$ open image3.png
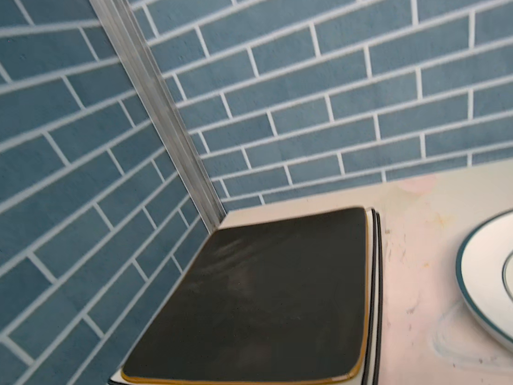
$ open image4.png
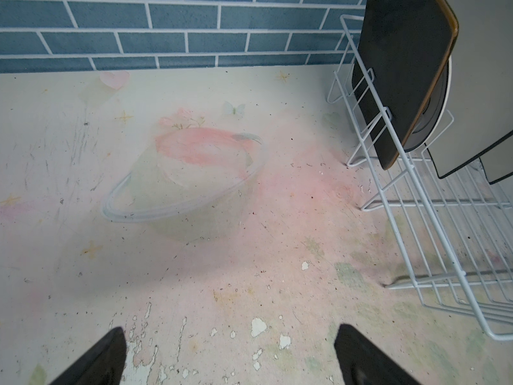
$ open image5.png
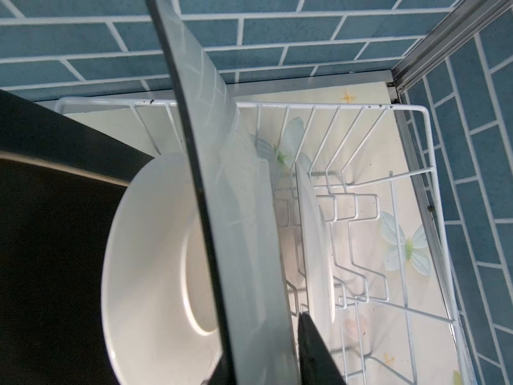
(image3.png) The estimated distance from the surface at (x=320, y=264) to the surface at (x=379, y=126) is 260 mm.
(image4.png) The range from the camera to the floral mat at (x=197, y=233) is 294 mm.
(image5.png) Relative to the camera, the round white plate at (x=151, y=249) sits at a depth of 128 mm.
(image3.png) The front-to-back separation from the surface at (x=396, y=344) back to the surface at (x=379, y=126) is 228 mm.
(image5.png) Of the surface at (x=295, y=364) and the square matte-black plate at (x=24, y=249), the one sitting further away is the square matte-black plate at (x=24, y=249).
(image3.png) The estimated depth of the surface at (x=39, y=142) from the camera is 393 mm.
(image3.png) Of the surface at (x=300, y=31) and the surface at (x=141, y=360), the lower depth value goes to the surface at (x=141, y=360).
